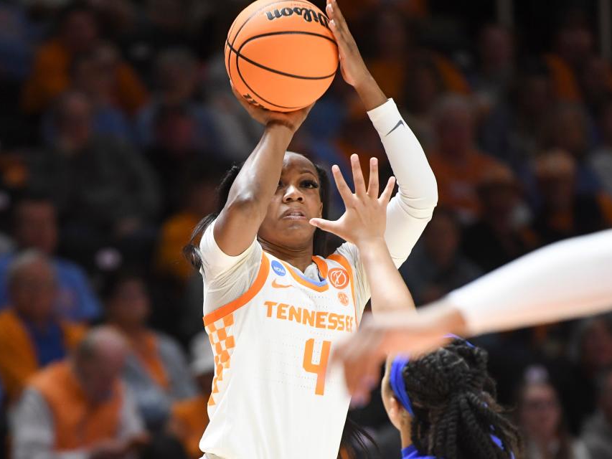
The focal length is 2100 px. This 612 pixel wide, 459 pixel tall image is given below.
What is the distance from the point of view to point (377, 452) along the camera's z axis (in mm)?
9217

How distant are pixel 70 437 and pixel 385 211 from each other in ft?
21.5

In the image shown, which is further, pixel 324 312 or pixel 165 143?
pixel 165 143

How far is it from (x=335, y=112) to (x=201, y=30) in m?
1.59

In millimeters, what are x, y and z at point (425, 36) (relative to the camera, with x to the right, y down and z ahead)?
(1191, -1933, 21041)

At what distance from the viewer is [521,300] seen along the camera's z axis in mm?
4123

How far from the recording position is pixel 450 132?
18087 millimetres

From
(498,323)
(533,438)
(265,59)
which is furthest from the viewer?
(533,438)

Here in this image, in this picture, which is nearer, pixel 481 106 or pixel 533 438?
pixel 533 438

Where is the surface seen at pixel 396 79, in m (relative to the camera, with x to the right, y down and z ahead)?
(0.82, -1.36, 19.14)

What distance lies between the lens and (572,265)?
13.7 ft

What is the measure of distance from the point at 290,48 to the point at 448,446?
1.45m

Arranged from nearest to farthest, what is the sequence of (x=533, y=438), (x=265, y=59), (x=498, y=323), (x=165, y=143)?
(x=498, y=323) < (x=265, y=59) < (x=533, y=438) < (x=165, y=143)

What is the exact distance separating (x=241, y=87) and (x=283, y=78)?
0.22m

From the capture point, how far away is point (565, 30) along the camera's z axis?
22.3m

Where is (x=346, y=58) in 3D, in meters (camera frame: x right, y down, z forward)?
(0.14, -0.61, 7.51)

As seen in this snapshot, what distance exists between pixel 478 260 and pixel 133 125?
10.3ft

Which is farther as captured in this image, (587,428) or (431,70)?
(431,70)

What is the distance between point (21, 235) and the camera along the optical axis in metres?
14.5

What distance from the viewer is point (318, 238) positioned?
26.4 feet

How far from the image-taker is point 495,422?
716 centimetres

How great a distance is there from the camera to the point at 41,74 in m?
17.2

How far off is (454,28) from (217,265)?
15.1 m
